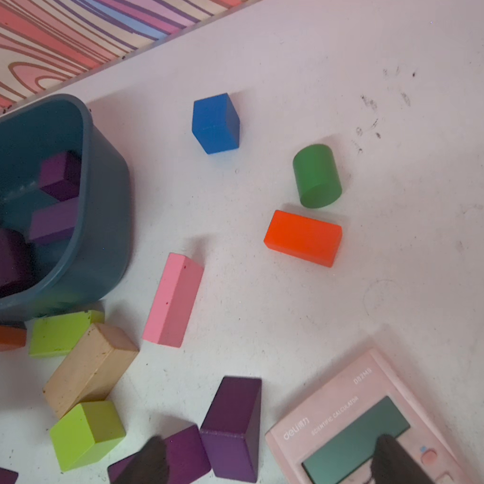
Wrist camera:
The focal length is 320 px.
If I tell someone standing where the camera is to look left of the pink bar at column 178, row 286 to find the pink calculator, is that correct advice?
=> No
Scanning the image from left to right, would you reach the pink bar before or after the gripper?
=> Before
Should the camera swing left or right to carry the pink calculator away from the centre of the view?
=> Left
